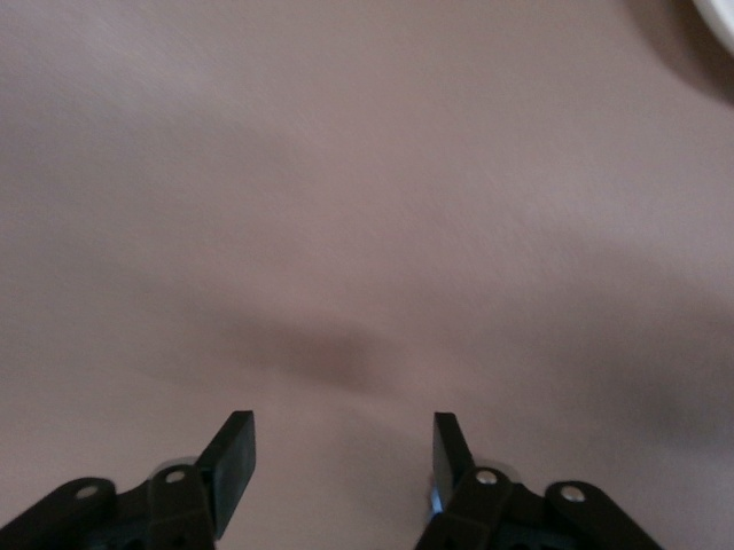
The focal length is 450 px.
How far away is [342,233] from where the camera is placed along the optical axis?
0.194m

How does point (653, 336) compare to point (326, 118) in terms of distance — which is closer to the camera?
point (326, 118)

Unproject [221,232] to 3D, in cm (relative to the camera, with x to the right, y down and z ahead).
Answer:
(-6.4, -2.1, 19.1)

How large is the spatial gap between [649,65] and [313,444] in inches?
8.84

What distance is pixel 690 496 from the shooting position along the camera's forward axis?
0.735 ft

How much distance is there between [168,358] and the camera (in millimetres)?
200

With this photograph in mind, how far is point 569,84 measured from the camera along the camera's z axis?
0.188 metres

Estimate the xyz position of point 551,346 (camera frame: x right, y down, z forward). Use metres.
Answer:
(0.084, 0.031, 0.207)

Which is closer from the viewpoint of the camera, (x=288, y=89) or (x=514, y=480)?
(x=288, y=89)

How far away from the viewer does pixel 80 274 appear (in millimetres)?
191

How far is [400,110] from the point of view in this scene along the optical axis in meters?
0.186

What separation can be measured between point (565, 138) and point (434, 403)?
0.436ft

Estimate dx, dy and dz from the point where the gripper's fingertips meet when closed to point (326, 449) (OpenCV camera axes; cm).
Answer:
(-1.1, 1.8, 4.6)

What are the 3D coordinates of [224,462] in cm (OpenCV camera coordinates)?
(-4.1, 5.2, 12.5)

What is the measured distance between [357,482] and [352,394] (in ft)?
0.150

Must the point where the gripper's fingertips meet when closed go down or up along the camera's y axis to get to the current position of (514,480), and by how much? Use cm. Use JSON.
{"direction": "down", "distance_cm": 3.6}

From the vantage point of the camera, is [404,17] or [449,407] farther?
[449,407]

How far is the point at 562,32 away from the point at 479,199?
0.251ft

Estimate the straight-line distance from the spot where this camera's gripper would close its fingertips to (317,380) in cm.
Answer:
4.5

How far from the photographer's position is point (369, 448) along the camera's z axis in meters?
0.211

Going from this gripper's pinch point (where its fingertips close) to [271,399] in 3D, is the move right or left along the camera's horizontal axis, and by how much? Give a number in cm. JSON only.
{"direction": "left", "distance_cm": 3.6}

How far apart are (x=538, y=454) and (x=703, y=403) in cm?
8.5

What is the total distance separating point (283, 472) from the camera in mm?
211

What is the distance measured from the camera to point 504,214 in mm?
196

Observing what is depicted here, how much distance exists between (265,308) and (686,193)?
0.196 m
